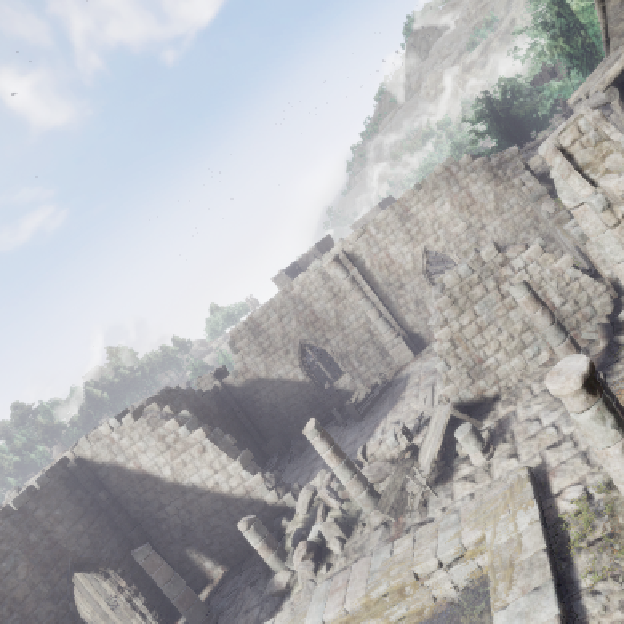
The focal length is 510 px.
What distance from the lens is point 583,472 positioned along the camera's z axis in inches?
408

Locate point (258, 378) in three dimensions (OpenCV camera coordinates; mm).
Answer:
(-2695, 3430, 29090)

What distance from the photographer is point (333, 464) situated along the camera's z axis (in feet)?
48.7

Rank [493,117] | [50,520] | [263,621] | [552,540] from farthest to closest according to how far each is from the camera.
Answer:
[493,117] → [50,520] → [263,621] → [552,540]

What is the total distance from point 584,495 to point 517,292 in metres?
4.68

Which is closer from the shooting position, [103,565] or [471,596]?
[471,596]

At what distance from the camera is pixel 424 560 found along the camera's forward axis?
11528 mm

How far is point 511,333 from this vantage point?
15368mm

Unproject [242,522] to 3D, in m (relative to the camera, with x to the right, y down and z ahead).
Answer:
(-1.85, 5.95, 16.00)

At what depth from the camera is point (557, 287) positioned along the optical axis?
1463 centimetres

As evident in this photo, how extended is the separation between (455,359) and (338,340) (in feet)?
38.2

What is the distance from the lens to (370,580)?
1243cm

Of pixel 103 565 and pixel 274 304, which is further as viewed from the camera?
pixel 274 304

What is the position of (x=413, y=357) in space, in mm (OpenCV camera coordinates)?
(5225, 2198, 25697)

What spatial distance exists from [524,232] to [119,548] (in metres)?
20.9

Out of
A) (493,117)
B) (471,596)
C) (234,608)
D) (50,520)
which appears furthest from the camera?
(493,117)

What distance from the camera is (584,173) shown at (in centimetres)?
919

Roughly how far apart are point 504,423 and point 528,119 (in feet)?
142

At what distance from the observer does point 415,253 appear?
81.9ft

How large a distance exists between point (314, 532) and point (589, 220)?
11909mm

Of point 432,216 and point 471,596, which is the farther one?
point 432,216

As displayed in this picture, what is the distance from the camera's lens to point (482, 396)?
53.0 ft

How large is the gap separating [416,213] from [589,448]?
15.7m
